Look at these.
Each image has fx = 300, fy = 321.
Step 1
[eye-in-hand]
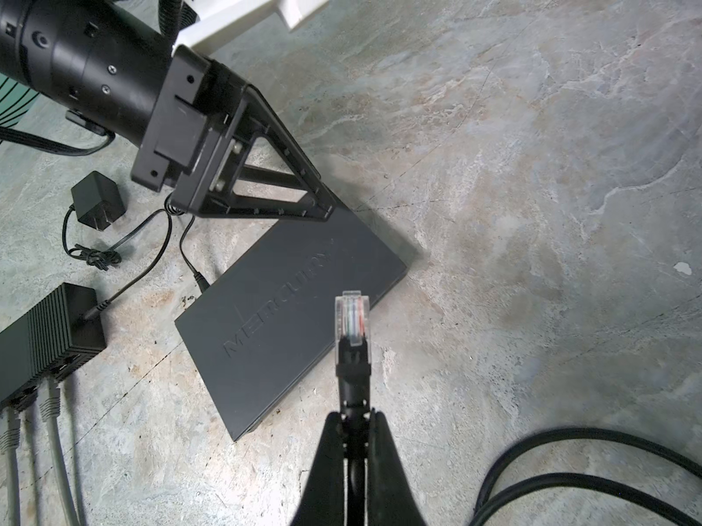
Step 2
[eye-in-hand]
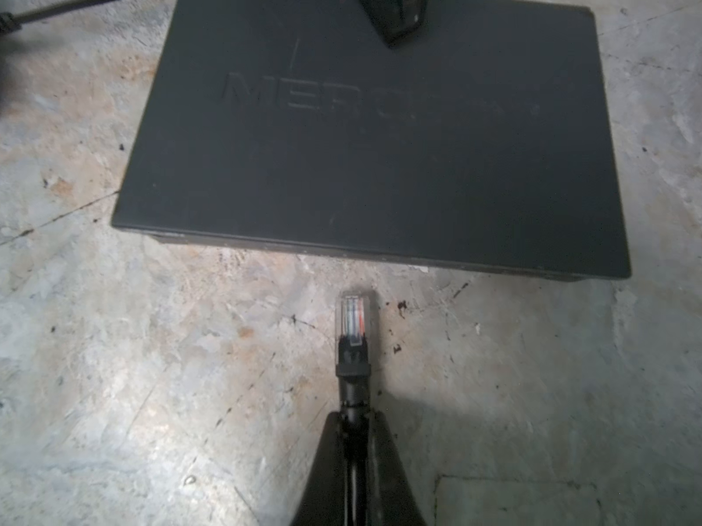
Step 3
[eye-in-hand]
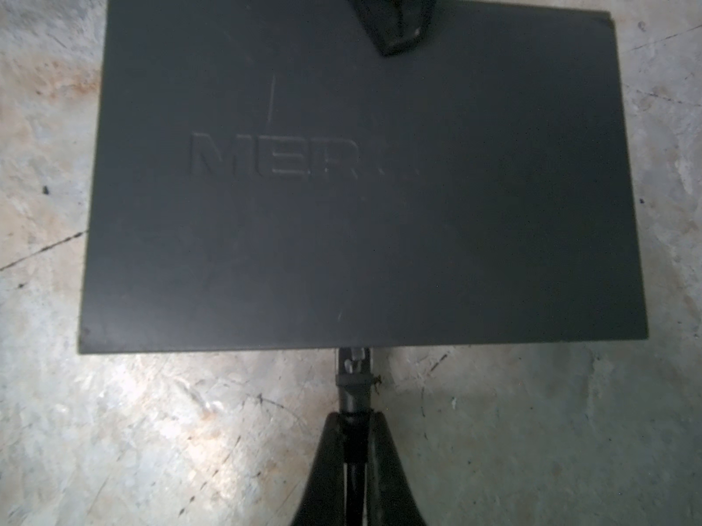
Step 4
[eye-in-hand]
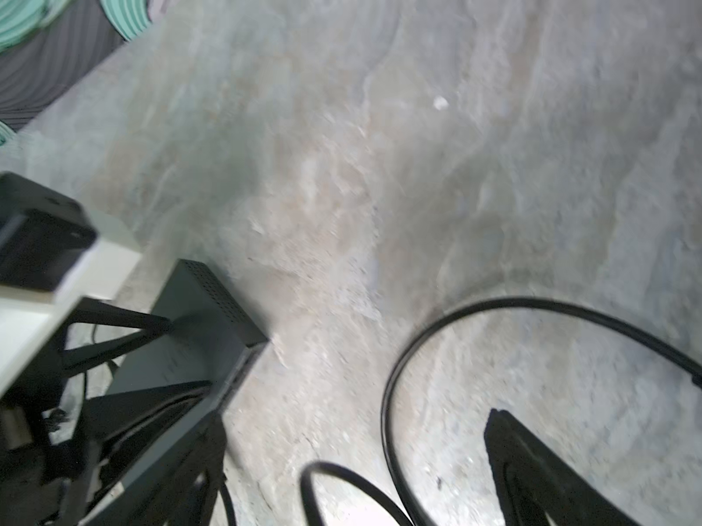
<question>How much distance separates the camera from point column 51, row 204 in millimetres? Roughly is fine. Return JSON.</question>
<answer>{"result_mm": 119}</answer>
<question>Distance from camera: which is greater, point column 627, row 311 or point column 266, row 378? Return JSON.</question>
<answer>{"result": "point column 266, row 378"}</answer>
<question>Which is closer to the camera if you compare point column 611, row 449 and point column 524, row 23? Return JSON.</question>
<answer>{"result": "point column 611, row 449"}</answer>
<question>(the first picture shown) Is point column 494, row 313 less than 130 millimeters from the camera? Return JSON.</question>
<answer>{"result": false}</answer>
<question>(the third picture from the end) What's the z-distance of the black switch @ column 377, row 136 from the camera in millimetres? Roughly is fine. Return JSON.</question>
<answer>{"result_mm": 101}</answer>
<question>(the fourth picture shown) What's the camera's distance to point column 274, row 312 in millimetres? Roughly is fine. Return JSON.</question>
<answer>{"result_mm": 227}</answer>
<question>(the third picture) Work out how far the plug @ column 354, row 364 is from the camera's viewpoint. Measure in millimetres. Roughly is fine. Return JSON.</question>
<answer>{"result_mm": 89}</answer>
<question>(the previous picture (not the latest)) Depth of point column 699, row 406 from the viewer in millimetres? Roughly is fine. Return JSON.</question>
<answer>{"result_mm": 113}</answer>
